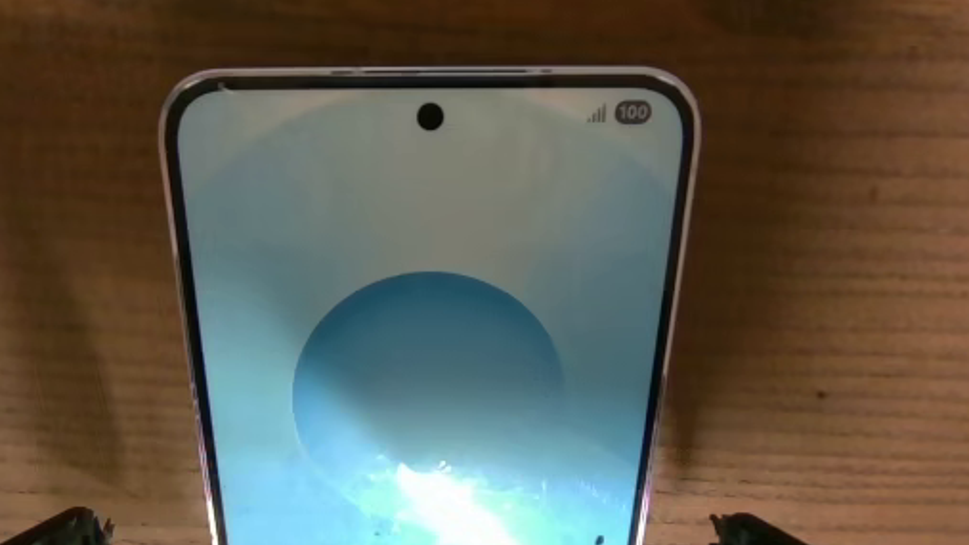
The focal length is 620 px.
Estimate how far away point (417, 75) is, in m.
0.080
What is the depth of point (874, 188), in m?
0.091
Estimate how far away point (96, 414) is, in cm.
9.9
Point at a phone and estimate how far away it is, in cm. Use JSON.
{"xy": [429, 213], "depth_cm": 8.4}
